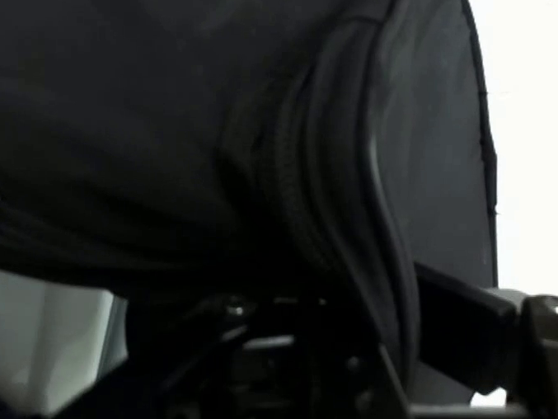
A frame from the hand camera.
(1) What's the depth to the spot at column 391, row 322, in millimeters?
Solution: about 117 millimeters
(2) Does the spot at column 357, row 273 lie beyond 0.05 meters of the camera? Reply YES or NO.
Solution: YES
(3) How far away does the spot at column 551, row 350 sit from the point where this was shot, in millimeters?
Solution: about 103 millimeters
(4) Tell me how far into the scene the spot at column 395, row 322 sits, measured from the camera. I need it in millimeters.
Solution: about 118 millimeters
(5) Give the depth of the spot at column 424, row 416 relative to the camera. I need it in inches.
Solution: about 3.8 inches
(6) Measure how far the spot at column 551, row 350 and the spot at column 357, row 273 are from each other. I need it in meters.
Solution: about 0.035 meters
